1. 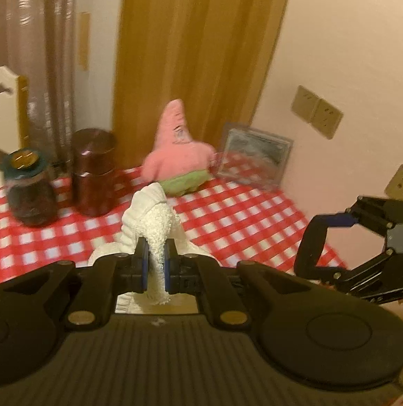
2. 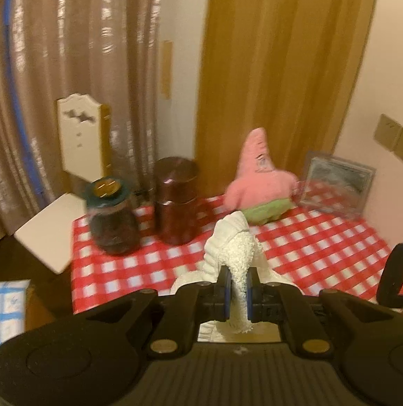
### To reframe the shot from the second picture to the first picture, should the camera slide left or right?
Right

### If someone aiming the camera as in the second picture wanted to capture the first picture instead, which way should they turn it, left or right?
Right

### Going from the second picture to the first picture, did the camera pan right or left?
Right

